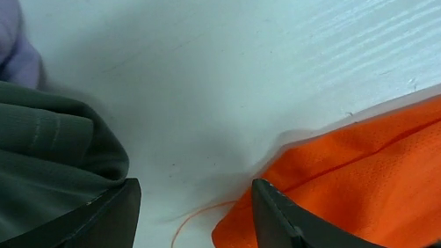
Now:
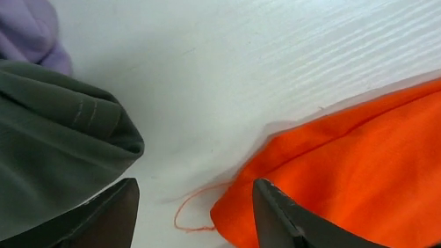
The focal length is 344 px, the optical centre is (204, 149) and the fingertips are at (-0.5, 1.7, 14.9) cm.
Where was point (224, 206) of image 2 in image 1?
[227, 228]
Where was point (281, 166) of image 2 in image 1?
[298, 187]
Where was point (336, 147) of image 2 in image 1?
[369, 166]
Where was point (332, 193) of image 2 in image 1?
[362, 220]
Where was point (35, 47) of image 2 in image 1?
out of view
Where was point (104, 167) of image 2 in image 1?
[79, 195]
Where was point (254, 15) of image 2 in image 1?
out of view
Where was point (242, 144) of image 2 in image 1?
[251, 158]
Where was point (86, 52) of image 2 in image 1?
[59, 49]
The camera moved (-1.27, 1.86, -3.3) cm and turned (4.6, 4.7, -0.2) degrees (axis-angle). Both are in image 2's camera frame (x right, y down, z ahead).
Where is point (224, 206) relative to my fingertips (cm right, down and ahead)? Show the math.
Same point in image 1: (227, 228)
Lens distortion: small
Corrected for the turn = (227, 228) rotated by (-4.6, -4.7, 0.2) degrees = (199, 258)
Disparity in y = 258 - 206 = 52 px
Pixels from centre = 258 - 149 = 109 px
Depth = (focal length * move down - pixels from centre * move ahead) / disparity = (344 * 1.86 - 109 * (-3.3)) / 52 = (639.84 - (-359.7)) / 52 = 999.54 / 52 = 19.2 cm
Right of the camera = (x - centre x) * depth / focal length = (224 - 204) * 19.2 / 344 = 1.1 cm
Down from the camera = (y - centre y) * depth / focal length = (206 - 149) * 19.2 / 344 = 3.2 cm
From the fingertips = (right, down, depth) - fingertips = (1.1, 3.2, 19.2) - (-0.5, 1.7, 14.9) = (1.6, 1.5, 4.3) cm
Would the fingertips close on that exact spot? no
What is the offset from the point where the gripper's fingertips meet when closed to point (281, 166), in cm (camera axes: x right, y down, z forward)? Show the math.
Same point in image 1: (298, 187)
Lens distortion: small
Corrected for the turn = (298, 187) rotated by (-4.6, -4.7, 0.2) degrees = (269, 215)
Disparity in y = 215 - 166 = 49 px
Pixels from centre = 215 - 149 = 66 px
Depth = (focal length * move down - pixels from centre * move ahead) / disparity = (344 * 1.86 - 66 * (-3.3)) / 49 = (639.84 - (-217.8)) / 49 = 857.64 / 49 = 17.5 cm
Right of the camera = (x - centre x) * depth / focal length = (281 - 204) * 17.5 / 344 = 3.9 cm
Down from the camera = (y - centre y) * depth / focal length = (166 - 149) * 17.5 / 344 = 0.9 cm
From the fingertips = (right, down, depth) - fingertips = (3.9, 0.9, 17.5) - (-0.5, 1.7, 14.9) = (4.4, -0.8, 2.6) cm
Would the fingertips close on that exact spot? no
